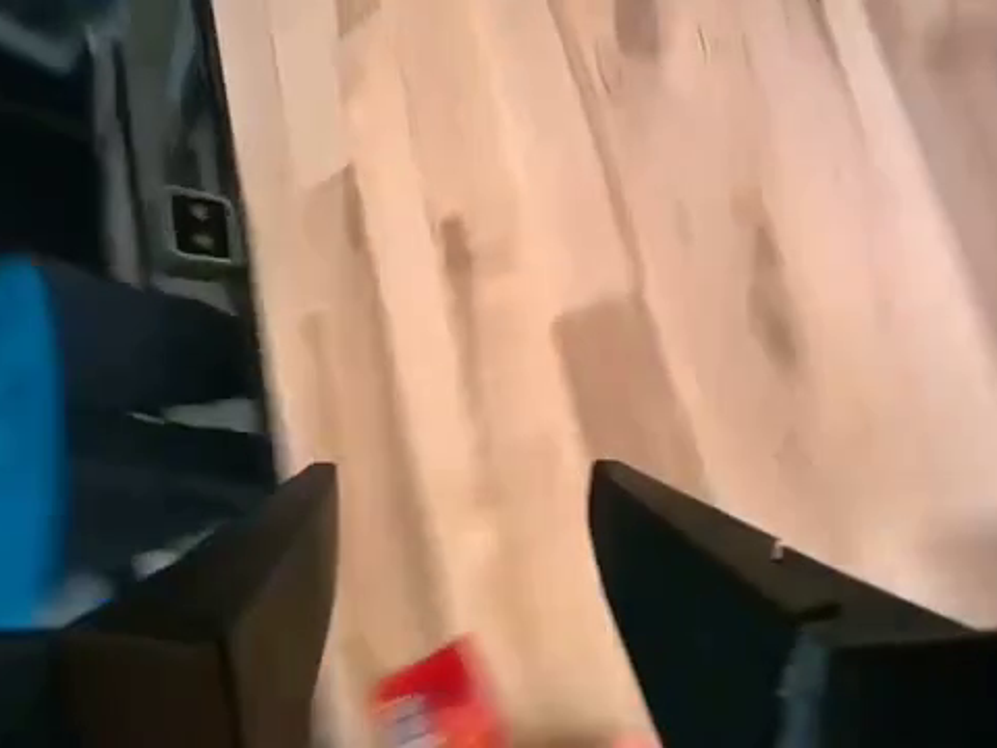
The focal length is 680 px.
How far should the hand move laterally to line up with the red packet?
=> 0.1 centimeters to the left, approximately.
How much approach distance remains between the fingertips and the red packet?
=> I'd say 14.3 centimeters.
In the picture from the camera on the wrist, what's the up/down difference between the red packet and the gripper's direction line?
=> Target offset 19.6 centimeters down.
